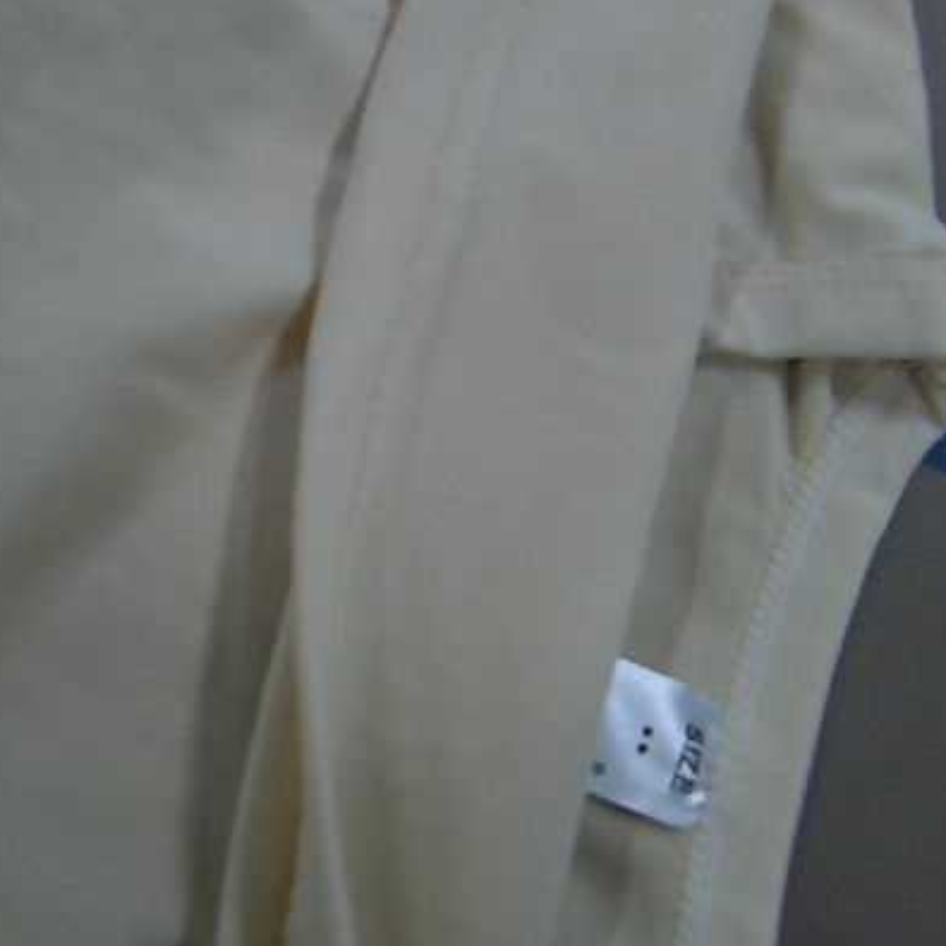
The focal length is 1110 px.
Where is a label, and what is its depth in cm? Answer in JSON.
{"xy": [659, 724], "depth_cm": 16.8}
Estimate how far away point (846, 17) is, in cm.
22.0
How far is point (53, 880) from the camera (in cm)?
14.4
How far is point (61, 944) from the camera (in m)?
0.143
